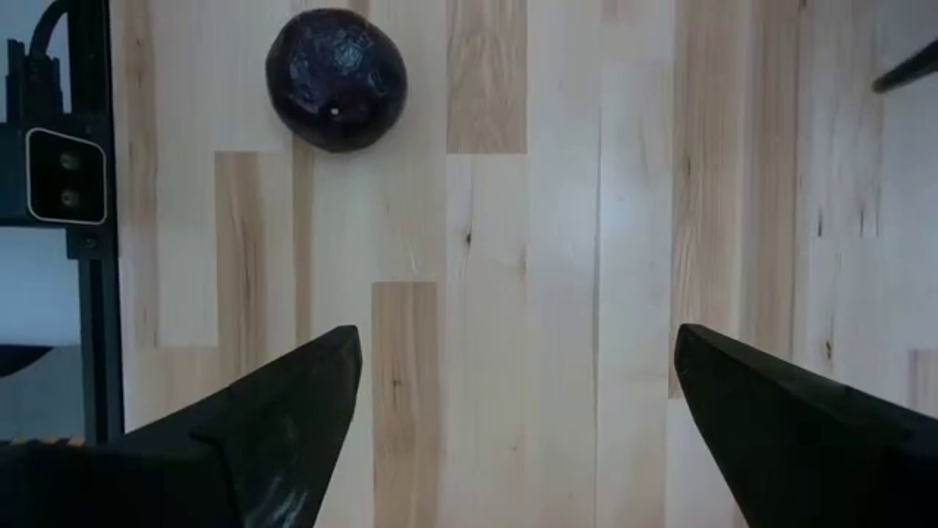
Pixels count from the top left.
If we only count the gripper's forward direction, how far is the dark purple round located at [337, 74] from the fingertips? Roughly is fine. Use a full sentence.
In the pointing direction, the distance still to close between the jaws and the dark purple round located at [337, 74] is 0.14 m.
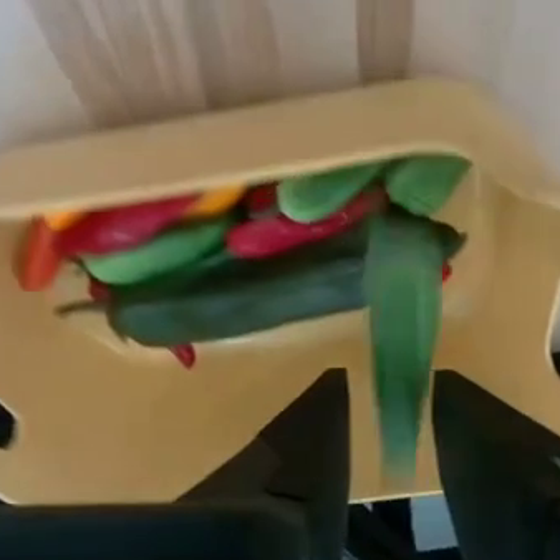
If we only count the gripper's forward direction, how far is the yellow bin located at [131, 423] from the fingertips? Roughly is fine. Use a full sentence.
In the pointing direction, the distance still to close between the jaws and the yellow bin located at [131, 423] is 0.11 m.
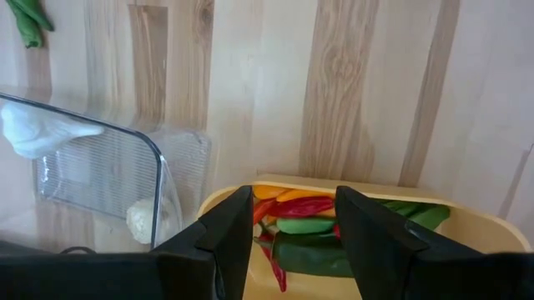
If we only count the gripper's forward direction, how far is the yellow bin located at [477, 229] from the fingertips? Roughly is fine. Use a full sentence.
In the pointing direction, the distance still to close between the jaws and the yellow bin located at [477, 229] is 0.06 m.
